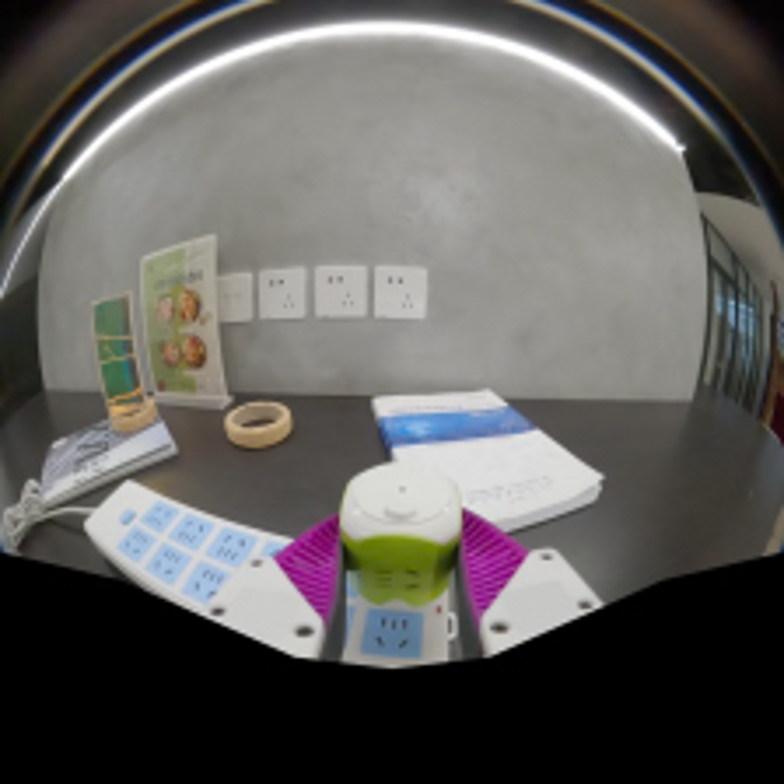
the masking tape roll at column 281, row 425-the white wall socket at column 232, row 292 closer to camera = masking tape roll
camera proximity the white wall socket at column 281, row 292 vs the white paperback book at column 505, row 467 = white paperback book
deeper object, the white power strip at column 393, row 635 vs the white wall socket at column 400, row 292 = white wall socket
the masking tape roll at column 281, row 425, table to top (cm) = 2.7
